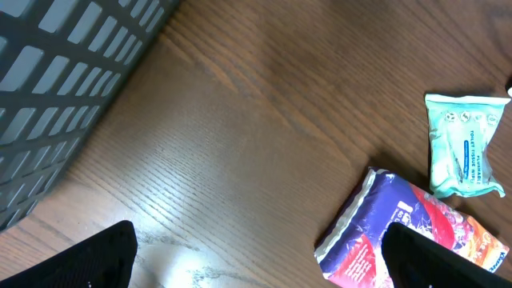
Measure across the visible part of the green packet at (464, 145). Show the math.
Real span ≈ 11.6 cm
Opposite edges: (462, 196), (467, 96)
Span in the image = sqrt((467 - 462)^2 + (196 - 96)^2) = 100 px
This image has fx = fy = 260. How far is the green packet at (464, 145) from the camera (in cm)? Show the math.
Depth = focal length * real span / span in the image = 260 * 11.6 / 100 = 30.2 cm
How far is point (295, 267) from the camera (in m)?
0.324
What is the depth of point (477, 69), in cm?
31.6
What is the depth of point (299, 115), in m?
0.307
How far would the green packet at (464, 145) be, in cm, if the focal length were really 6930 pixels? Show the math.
Depth = focal length * real span / span in the image = 6930 * 11.6 / 100 = 803.9 cm
